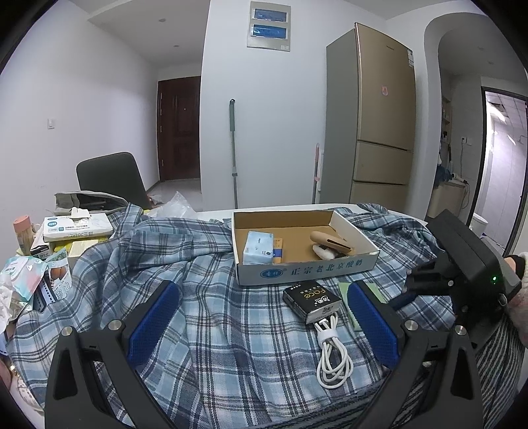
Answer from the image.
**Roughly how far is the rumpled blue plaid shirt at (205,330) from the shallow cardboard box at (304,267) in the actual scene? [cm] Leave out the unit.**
16.0

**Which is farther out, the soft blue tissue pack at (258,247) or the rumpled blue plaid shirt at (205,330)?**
soft blue tissue pack

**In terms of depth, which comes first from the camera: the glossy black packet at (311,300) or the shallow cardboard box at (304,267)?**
glossy black packet

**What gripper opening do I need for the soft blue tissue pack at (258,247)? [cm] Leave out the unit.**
4.3

